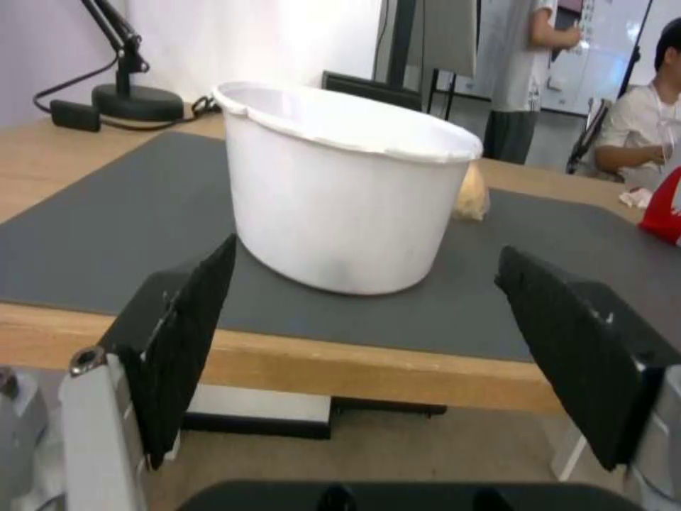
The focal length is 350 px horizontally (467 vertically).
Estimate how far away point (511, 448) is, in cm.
125.9
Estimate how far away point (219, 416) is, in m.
1.080
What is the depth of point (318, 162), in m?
0.212
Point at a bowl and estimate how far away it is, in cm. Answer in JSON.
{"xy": [340, 213], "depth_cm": 22.6}
